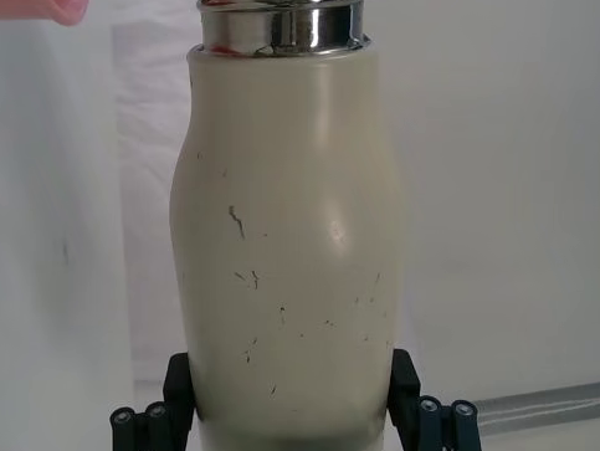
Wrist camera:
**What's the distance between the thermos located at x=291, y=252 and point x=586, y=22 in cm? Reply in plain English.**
85.5 centimetres

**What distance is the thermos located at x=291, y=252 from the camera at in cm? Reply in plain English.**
It's about 12.3 centimetres away.

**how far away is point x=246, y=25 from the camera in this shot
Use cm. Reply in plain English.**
Depth: 10.8 centimetres.

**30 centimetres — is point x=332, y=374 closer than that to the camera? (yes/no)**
Yes.

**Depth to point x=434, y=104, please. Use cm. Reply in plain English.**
That's 74.8 centimetres.

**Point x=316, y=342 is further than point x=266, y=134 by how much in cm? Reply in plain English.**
Around 2.2 centimetres deeper.

